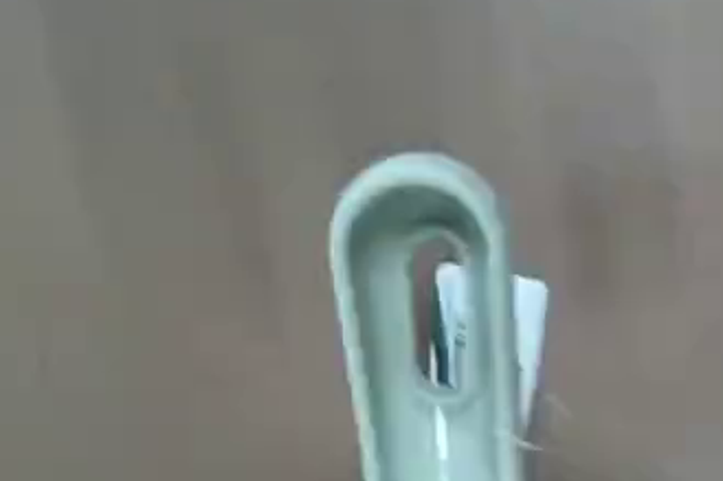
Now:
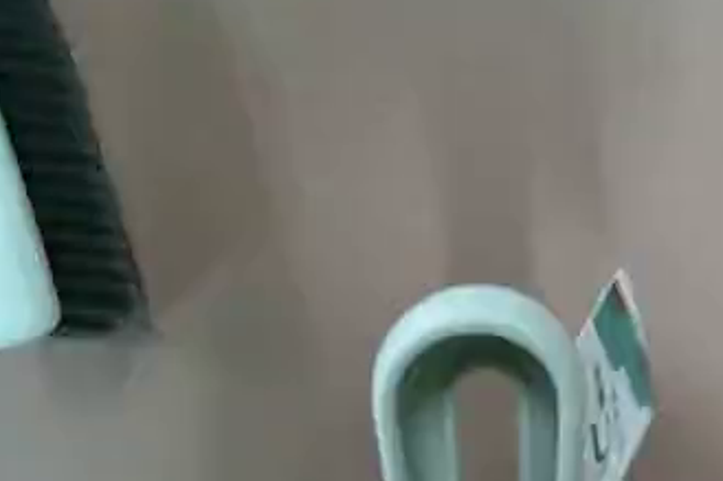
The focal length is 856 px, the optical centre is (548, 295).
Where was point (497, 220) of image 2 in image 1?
out of view
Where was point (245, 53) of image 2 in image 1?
out of view
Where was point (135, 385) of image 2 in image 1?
out of view
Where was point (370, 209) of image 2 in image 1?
out of view
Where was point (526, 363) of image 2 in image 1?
moved
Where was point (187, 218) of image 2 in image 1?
out of view
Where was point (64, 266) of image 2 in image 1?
out of view
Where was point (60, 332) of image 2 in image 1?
out of view
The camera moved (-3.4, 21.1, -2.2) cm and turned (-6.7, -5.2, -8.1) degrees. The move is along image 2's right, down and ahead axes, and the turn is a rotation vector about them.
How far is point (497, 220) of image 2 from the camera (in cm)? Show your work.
Match in image 1: out of view, so can't triangulate
Depth by eye ≈ 30.8 cm
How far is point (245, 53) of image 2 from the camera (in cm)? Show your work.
Match in image 1: out of view, so can't triangulate
Depth by eye ≈ 30.9 cm
